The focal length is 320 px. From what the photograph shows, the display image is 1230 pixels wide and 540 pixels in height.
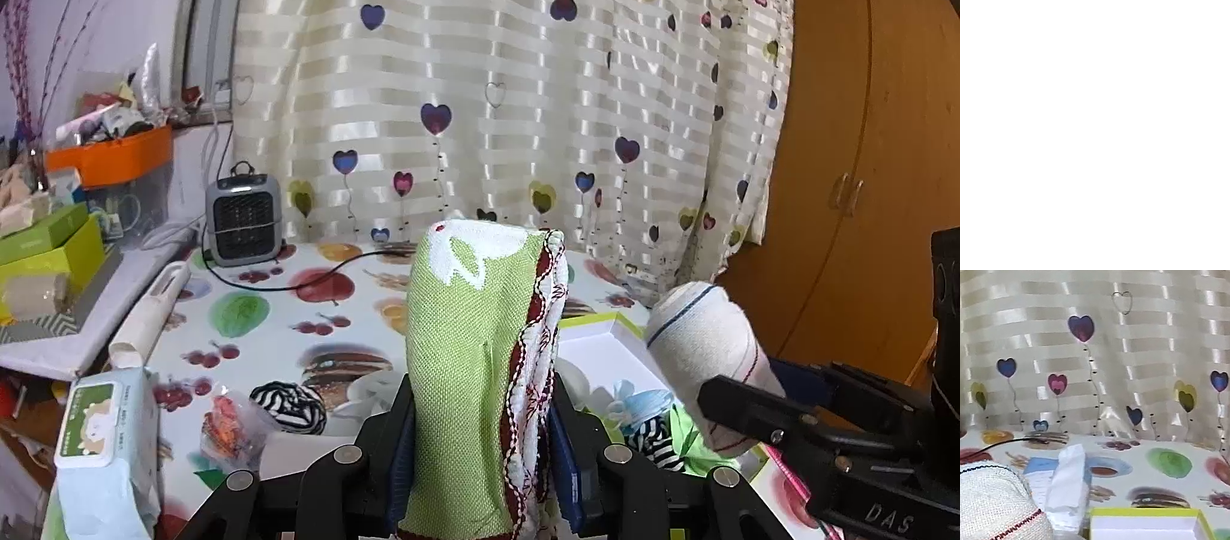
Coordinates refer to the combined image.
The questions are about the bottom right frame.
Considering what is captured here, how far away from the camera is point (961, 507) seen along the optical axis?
10.3 centimetres

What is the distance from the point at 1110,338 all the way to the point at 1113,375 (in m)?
0.089

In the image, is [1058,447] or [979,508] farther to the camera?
[1058,447]

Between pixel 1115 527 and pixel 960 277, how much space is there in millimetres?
626

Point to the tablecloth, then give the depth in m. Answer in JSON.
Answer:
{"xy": [1167, 467], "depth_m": 0.550}

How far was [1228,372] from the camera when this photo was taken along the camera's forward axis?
2.250ft

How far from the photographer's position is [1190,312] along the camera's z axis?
2.223ft

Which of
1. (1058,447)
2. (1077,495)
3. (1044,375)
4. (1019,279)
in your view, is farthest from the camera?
(1044,375)

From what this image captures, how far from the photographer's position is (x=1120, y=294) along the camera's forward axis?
0.666 m

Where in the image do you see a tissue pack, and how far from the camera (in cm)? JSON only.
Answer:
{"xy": [1067, 477], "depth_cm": 34.7}

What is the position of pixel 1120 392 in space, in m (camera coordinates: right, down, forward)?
(0.062, -0.030, 0.766)

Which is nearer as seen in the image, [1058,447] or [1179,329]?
[1058,447]

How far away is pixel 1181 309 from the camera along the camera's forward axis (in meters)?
0.684

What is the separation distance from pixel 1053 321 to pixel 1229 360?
1.365 ft

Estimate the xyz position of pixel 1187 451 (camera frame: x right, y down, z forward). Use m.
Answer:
(0.188, 0.081, 0.608)

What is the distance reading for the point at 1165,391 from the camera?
76.3 cm

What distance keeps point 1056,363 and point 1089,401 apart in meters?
0.121

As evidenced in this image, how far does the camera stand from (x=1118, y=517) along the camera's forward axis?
375mm

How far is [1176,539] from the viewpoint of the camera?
0.374 meters
